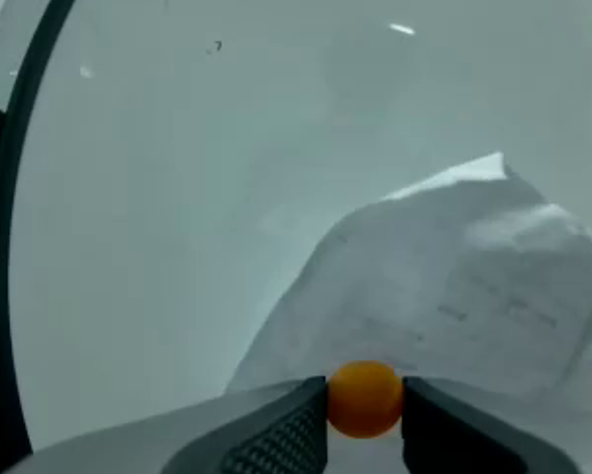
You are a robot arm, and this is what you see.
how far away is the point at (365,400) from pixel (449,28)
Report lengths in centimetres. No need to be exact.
22

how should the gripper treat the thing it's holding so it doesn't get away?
Grip steadily, it could roll

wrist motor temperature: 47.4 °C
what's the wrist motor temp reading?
47.4 °C

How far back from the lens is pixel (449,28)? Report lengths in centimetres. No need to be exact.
15

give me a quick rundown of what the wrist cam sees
Two dark gripper fingers, at least one with a textured pad, are pinching a small orange ball at the bottom of the view. Behind it, a wrinkled white sheet that looks like paper lies on a pale, glossy surface. A dark curved edge runs down the left side.

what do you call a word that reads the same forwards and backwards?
It's called a palindrome.

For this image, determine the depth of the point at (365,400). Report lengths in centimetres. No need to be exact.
10

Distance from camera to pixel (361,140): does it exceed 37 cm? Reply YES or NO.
NO.

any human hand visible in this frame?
No, there's no human hand in view.

